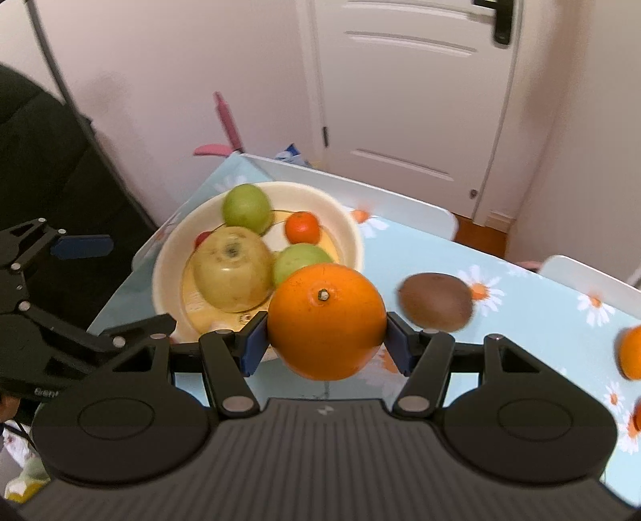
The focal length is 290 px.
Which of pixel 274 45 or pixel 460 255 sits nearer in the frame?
pixel 460 255

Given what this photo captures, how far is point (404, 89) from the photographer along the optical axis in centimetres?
101.4

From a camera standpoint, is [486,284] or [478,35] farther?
[478,35]

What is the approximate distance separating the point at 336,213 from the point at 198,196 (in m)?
0.158

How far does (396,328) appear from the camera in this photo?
0.364ft

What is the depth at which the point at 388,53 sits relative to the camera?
92.9cm

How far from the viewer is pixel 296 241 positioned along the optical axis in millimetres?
286

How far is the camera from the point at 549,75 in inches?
25.84

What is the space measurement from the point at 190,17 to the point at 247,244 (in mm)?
780

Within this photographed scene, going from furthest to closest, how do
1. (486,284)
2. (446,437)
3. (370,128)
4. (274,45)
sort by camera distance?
(370,128), (274,45), (486,284), (446,437)

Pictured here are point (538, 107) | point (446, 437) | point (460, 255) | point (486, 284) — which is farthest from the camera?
point (538, 107)

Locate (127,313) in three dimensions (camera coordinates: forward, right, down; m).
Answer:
(0.263, -0.209, 0.072)

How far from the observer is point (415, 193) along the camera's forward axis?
137.3 cm

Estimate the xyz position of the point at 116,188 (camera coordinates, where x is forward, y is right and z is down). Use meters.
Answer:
(0.461, -0.396, -0.108)

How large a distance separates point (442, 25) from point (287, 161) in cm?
71.8

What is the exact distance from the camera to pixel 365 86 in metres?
1.085

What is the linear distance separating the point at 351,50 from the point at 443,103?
0.409 metres

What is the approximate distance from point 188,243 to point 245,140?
81.9 cm

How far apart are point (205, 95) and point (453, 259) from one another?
835mm

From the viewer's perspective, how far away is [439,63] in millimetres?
861

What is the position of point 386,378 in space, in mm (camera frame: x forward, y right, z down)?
(217, 49, 105)

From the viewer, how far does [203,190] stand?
31.9 cm
